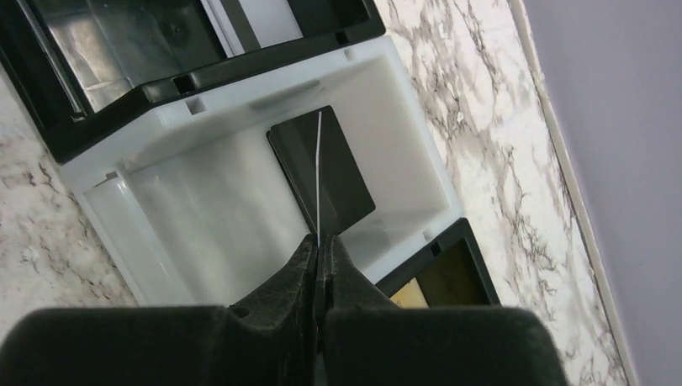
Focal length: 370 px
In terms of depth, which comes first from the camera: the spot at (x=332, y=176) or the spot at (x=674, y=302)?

the spot at (x=332, y=176)

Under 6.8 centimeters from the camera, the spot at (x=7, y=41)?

no

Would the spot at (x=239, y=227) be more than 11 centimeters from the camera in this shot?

yes

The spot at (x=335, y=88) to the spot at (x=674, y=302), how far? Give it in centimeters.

48.5 centimeters

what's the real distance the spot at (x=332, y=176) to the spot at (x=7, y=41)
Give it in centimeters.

18.5 centimeters

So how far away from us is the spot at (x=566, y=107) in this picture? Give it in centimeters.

45.3 centimeters

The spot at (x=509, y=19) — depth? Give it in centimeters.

42.1 centimeters

